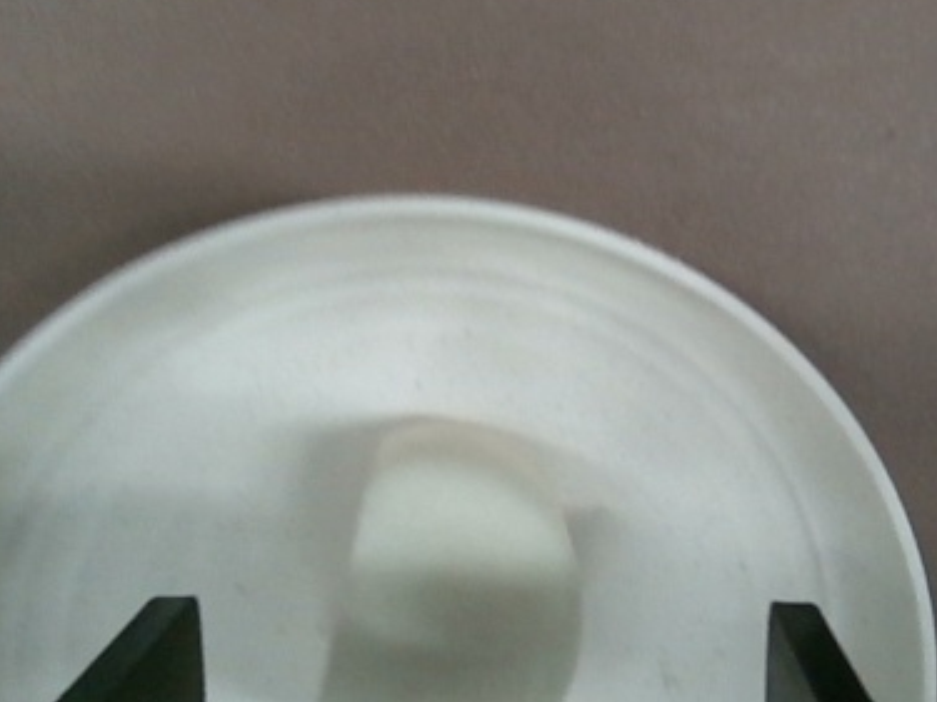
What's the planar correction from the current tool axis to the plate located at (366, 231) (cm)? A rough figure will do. In the gripper's frame, pointing the fingers straight at the plate located at (366, 231) calls for a shift of 2 cm left and 7 cm up.
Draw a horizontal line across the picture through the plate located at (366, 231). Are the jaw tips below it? Yes.
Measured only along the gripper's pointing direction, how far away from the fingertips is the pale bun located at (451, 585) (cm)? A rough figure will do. That'd be 2 cm.
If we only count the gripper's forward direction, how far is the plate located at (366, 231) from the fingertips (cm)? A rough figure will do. Around 1 cm to go.
